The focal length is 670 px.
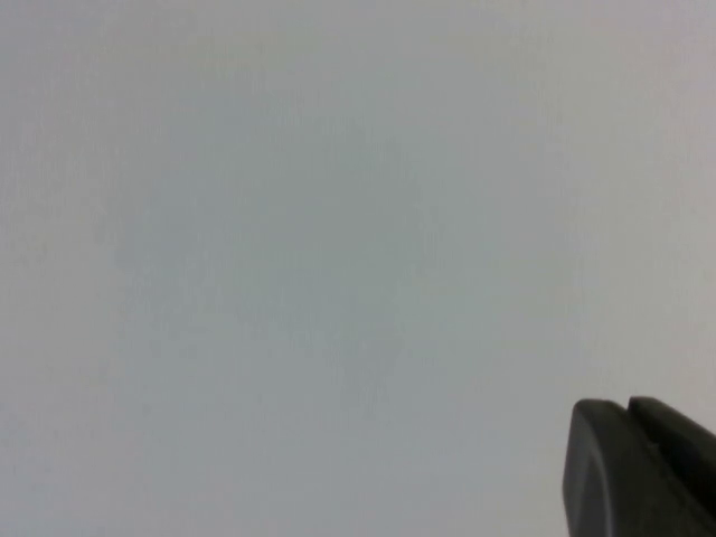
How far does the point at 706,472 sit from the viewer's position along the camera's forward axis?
0.282 ft
